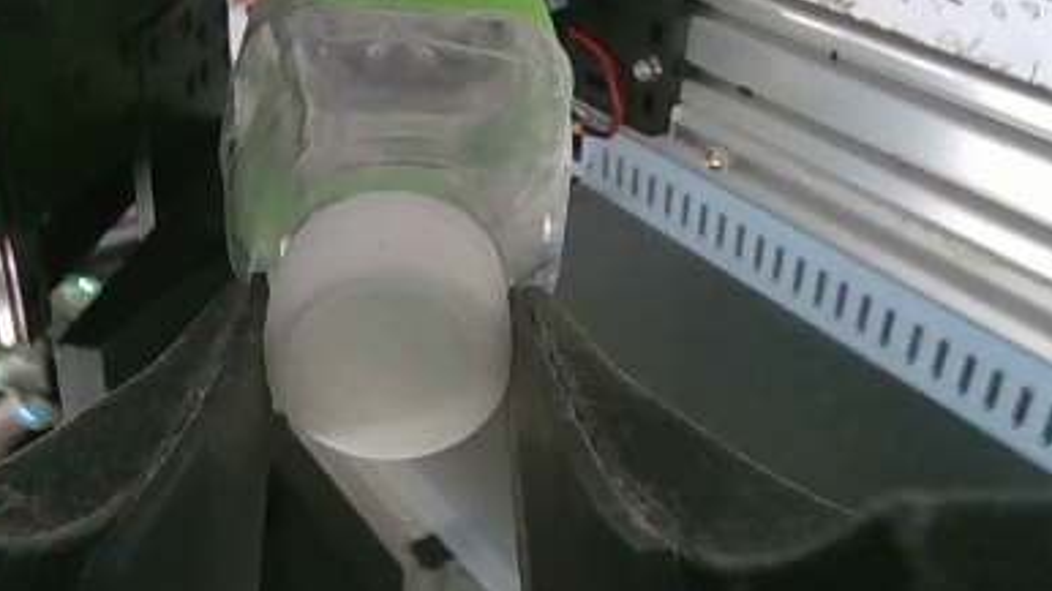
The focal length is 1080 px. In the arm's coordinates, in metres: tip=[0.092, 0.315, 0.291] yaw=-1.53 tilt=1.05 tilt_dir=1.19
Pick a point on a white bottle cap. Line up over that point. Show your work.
White bottle cap: at (391, 325)
Where the gripper would land: (503, 262)
Gap right in the image ≈ 0.011 m (as if seen from straight overhead; perspective puts the point's pixel left of the landing spot)
Gap up in the image ≈ 0.006 m (as if seen from straight overhead; perspective puts the point's pixel below the landing spot)
Image right, in the arm's axes = (cos(yaw), sin(yaw)) = (cos(-1.53), sin(-1.53)) = (0.041, -0.999)
Image up, in the arm's axes = (-sin(yaw), cos(yaw)) = (0.999, 0.041)
Move = gap right · image right + gap up · image up = 0.011 · (0.041, -0.999) + 0.006 · (0.999, 0.041) = (0.006, -0.011) m
Goal = tip + move = (0.092, 0.315) + (0.006, -0.011) = (0.098, 0.304) m
Length of the move = √(0.006² + (-0.011)²) = 0.013 m
Lined up before the move (within 0.02 m)? 0.013 < 0.02, so yes
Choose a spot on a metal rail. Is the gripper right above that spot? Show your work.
Metal rail: at (947, 194)
Where the gripper would land: (503, 262)
Gap right in the image ≈ -0.076 m (as if seen from straight overhead; perspective puts the point's pixel right of the landing spot)
Gap up in the image ≈ -0.108 m (as if seen from straight overhead; perspective puts the point's pixel above the landing spot)
Image right, in the arm's axes = (cos(yaw), sin(yaw)) = (cos(-1.53), sin(-1.53)) = (0.041, -0.999)
Image up, in the arm's axes = (-sin(yaw), cos(yaw)) = (0.999, 0.041)
Move = gap right · image right + gap up · image up = -0.076 · (0.041, -0.999) + (-0.108) · (0.999, 0.041) = (-0.111, 0.071) m
Goal = tip + move = (0.092, 0.315) + (-0.111, 0.071) = (-0.019, 0.386) m
Length of the move = √((-0.111)² + 0.071²) = 0.132 m
Lined up (within 0.02 m)? 0.132 ≥ 0.02, so no
